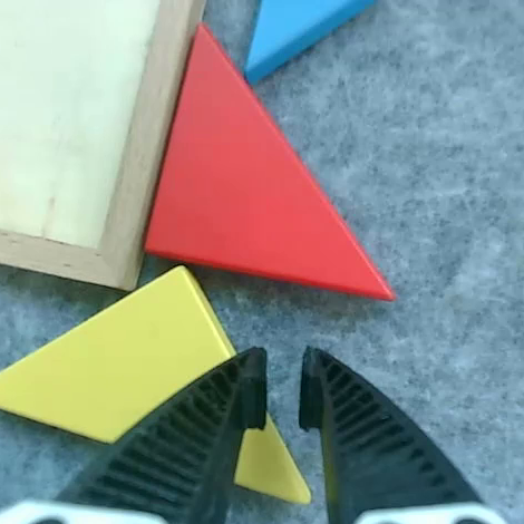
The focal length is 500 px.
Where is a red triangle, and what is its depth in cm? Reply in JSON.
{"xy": [241, 206], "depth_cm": 13.3}
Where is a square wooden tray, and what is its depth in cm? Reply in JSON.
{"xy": [50, 112], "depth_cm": 14.8}
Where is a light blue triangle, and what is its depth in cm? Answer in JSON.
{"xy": [290, 25], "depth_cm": 14.0}
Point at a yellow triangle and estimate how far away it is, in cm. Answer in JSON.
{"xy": [107, 372], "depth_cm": 12.9}
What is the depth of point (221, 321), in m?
0.137
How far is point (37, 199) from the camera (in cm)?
14.5
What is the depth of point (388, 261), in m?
0.134
